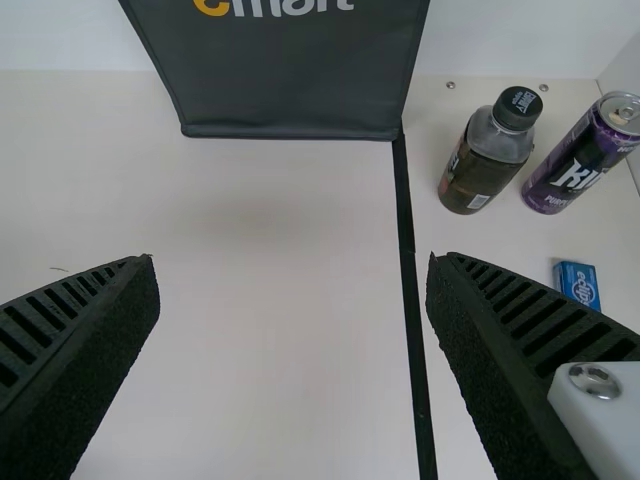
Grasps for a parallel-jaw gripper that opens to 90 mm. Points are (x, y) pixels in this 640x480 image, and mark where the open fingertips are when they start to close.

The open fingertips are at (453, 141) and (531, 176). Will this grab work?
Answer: No

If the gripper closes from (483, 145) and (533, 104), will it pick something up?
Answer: Yes

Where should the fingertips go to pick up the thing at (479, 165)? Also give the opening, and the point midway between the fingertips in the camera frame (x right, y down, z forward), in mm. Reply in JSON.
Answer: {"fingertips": [[475, 98], [550, 128]], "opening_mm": 77, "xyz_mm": [190, -125, 387]}

